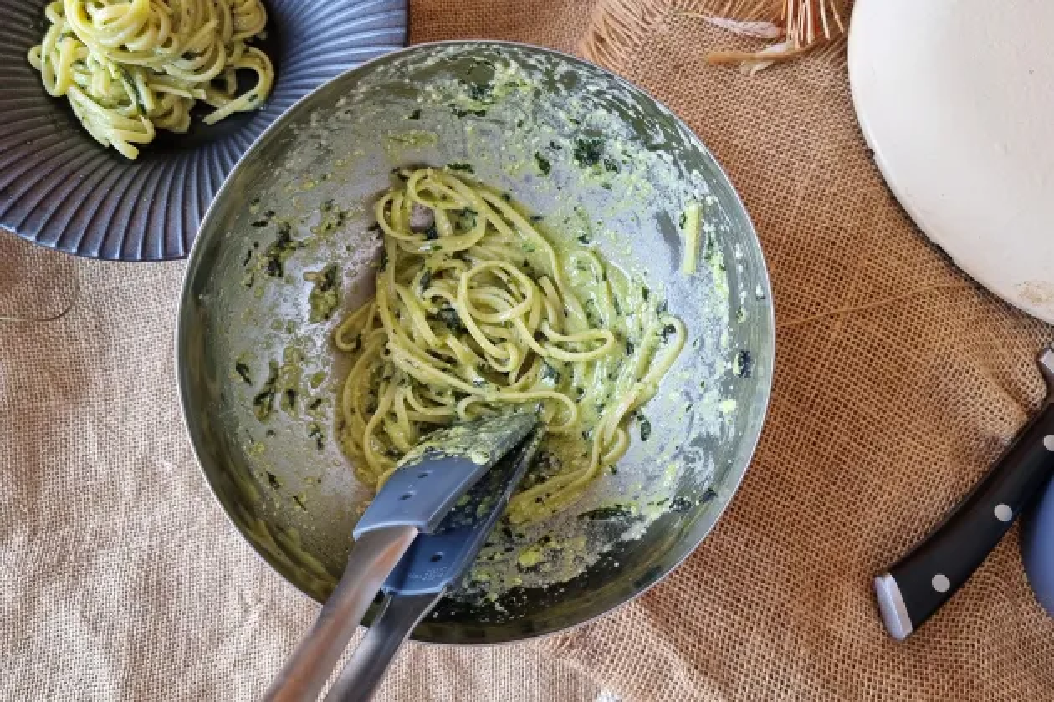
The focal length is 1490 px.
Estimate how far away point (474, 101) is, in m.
0.623
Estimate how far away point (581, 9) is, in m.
0.737
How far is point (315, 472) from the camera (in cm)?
63.4
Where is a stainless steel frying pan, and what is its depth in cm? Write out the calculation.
Location: (579, 198)
Edge pixels: (193, 263), (770, 378)
Apparent span = sqrt((770 - 193)^2 + (378 - 263)^2) = 588 px
True span: about 24.5 cm
Distance = focal length * true span / apparent span = 1490 * 24.5 / 588 = 62.1 cm
